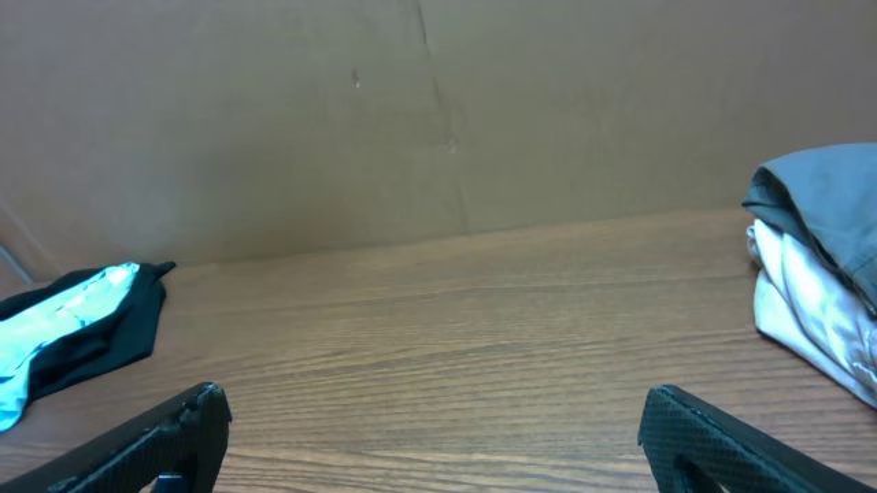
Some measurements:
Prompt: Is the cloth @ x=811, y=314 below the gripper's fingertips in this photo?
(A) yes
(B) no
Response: B

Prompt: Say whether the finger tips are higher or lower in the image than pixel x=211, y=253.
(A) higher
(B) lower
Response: B

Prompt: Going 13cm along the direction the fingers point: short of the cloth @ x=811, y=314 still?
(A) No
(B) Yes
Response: B

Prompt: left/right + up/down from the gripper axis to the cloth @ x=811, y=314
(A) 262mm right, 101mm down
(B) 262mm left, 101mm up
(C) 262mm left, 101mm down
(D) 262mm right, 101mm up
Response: A

